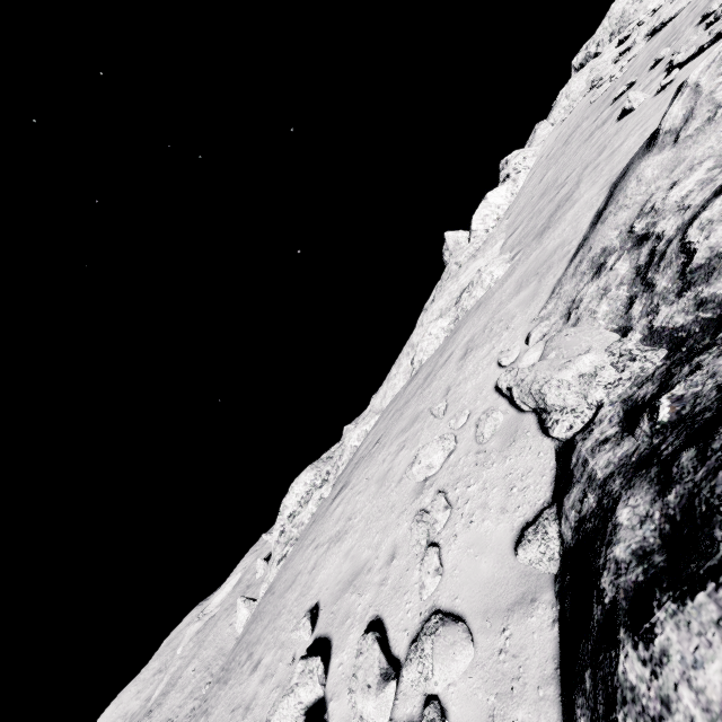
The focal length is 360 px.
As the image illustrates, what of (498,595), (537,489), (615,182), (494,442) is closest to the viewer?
(498,595)

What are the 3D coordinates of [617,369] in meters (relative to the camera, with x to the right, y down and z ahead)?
(3.17, 0.10, 4.46)

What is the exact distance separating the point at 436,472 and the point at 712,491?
4.83 meters

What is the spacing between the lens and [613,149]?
11.4 metres

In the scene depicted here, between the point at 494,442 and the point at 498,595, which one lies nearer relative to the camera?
the point at 498,595

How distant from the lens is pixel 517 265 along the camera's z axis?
11.4 meters

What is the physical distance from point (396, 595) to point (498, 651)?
213 centimetres

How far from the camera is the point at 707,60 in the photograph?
20.3 ft

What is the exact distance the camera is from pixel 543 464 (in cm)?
500

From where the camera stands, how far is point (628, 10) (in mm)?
48625

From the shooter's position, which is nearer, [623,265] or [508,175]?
[623,265]

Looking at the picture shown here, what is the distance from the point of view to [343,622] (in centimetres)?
640

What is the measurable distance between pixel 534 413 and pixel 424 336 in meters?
9.21

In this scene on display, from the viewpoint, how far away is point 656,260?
15.8ft

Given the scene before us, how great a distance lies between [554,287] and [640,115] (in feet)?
27.9

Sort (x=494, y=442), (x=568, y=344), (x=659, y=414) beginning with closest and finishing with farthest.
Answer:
(x=659, y=414) → (x=568, y=344) → (x=494, y=442)

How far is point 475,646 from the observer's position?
4035 mm

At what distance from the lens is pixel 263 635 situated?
950cm

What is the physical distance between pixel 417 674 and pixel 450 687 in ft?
1.44

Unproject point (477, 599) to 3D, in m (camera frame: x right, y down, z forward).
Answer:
(1.43, 2.92, 4.41)

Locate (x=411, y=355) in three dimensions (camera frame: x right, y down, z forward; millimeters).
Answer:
(2249, -227, 16172)

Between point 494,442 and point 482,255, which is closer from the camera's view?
point 494,442

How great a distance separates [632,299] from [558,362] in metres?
1.26
